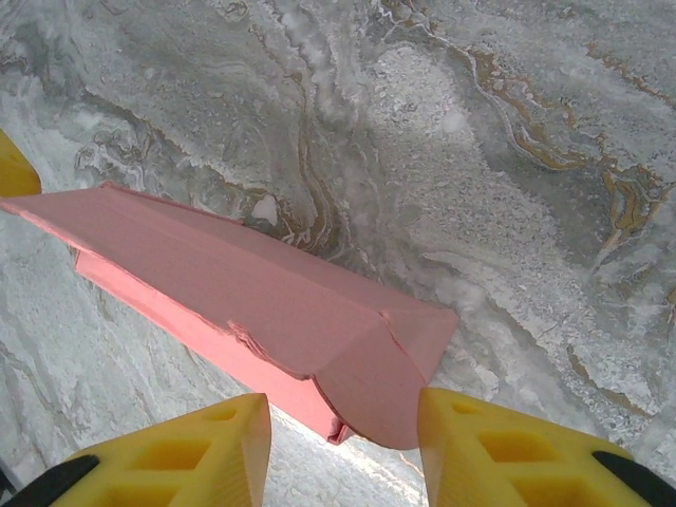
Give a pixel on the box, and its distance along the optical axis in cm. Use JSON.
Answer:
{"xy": [231, 290], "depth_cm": 12.0}

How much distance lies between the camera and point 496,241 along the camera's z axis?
0.21 m

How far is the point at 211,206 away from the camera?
293 millimetres

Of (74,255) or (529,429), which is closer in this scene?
(529,429)

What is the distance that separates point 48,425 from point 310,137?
325 mm

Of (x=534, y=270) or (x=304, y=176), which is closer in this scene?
(x=534, y=270)

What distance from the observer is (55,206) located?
162mm

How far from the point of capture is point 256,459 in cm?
8.2

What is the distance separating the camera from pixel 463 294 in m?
0.21

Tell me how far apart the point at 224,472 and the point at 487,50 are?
9.24 inches

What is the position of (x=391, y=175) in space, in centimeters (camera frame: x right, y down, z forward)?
(3.0, -4.5, 23.6)

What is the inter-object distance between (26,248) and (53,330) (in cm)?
9.3

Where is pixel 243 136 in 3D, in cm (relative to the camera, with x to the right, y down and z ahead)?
(-6.7, -8.2, 28.8)

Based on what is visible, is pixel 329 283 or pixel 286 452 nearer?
pixel 329 283

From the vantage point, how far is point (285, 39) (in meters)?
0.28

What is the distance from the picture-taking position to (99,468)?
62 millimetres

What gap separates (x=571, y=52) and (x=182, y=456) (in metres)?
0.24

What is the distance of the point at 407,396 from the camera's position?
121 millimetres
